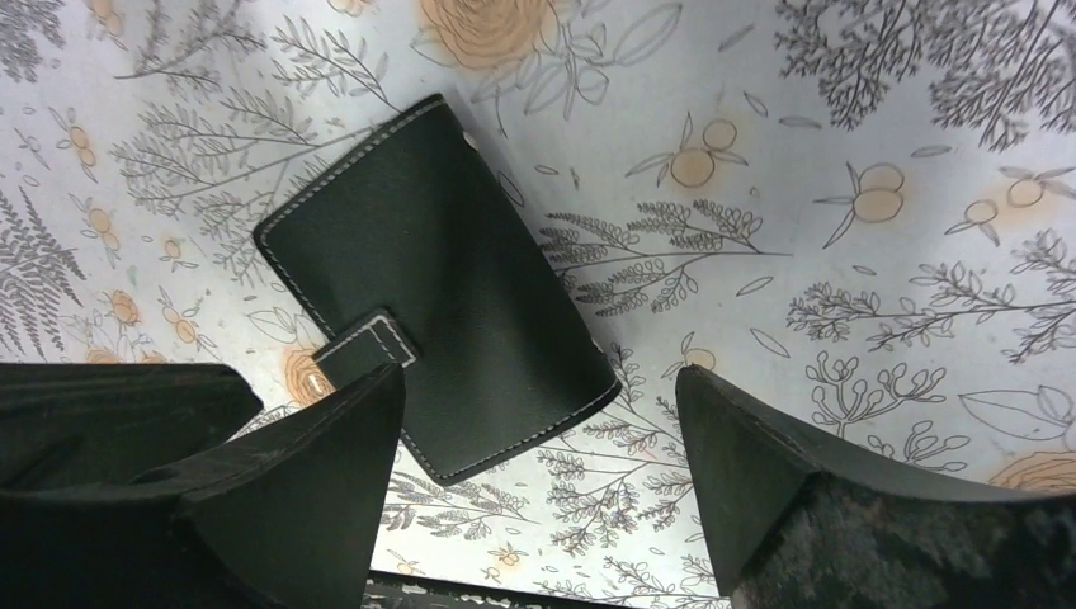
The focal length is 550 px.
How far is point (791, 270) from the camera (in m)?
0.154
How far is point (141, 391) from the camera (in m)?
0.120
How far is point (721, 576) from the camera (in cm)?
11.5
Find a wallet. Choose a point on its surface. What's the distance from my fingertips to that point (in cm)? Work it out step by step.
Where the fingertips would meet: pixel (540, 378), depth ~ 14.9 cm
Wallet: pixel (397, 246), depth ~ 16.3 cm
Ahead = object depth - fingertip depth = 16.3 - 14.9 = 1.4 cm
Right of the fingertips ~ -4.2 cm
Down from the fingertips ~ -3.7 cm
Distance = sqrt(ahead**2 + right**2 + down**2) = sqrt(1.4**2 + (-4.2)**2 + (-3.7)**2) = 5.8 cm
